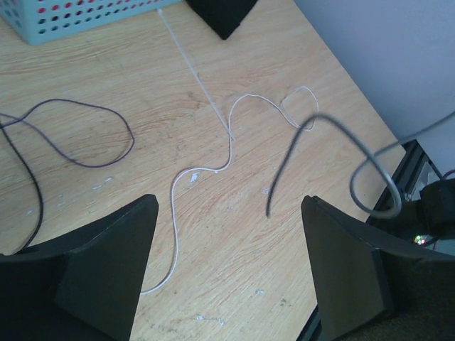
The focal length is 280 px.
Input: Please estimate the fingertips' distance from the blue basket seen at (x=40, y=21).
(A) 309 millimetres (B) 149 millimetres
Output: (A) 309 millimetres
